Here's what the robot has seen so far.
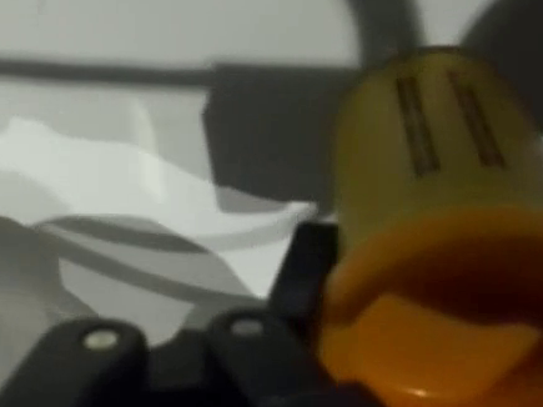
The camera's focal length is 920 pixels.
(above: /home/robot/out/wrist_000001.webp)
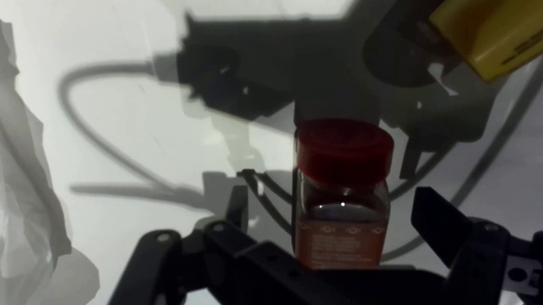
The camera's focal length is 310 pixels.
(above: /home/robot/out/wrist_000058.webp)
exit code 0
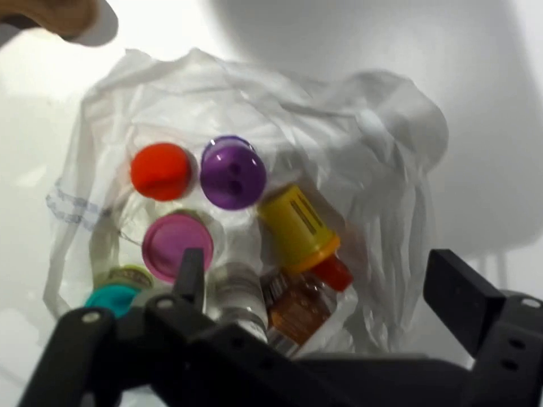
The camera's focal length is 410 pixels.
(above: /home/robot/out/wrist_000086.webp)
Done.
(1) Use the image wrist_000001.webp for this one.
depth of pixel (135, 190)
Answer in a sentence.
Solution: Relative to the camera, pixel (135, 190) sits at a depth of 8.0 inches.
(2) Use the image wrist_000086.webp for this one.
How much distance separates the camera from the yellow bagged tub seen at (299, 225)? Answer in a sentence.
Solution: The yellow bagged tub seen at (299, 225) lies at roughly 12.1 inches from the camera.
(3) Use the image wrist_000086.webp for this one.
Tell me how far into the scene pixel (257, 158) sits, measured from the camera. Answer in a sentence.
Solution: Pixel (257, 158) appears at a camera distance of 11.0 inches.
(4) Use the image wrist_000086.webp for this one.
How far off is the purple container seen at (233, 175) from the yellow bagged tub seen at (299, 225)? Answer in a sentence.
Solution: The vector from the yellow bagged tub seen at (299, 225) to the purple container seen at (233, 175) has a length of 2.6 inches.
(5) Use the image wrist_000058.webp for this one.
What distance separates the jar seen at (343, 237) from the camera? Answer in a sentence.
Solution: The jar seen at (343, 237) is at a depth of 5.7 inches.
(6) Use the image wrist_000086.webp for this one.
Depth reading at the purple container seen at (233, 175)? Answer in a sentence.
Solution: The purple container seen at (233, 175) is at a depth of 10.9 inches.
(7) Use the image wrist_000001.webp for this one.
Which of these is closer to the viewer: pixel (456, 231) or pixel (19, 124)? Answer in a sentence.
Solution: In the depth comparison of pixel (456, 231) and pixel (19, 124), the closer one is pixel (456, 231).
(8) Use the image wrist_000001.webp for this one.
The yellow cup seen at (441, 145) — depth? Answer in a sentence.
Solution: The yellow cup seen at (441, 145) lies at roughly 5.9 inches from the camera.
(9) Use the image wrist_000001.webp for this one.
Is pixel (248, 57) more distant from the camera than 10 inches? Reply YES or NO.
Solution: NO
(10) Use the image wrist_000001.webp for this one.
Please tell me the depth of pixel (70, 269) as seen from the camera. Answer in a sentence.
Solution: Pixel (70, 269) is at a depth of 8.7 inches.
